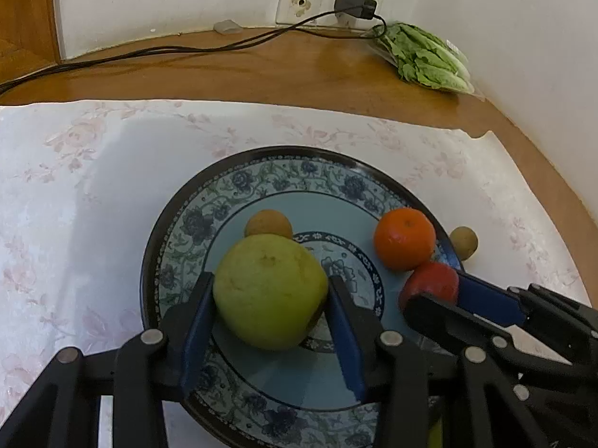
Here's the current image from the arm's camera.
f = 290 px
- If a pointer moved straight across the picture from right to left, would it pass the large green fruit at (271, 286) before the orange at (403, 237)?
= no
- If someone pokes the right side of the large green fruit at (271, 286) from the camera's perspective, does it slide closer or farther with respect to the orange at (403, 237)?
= farther
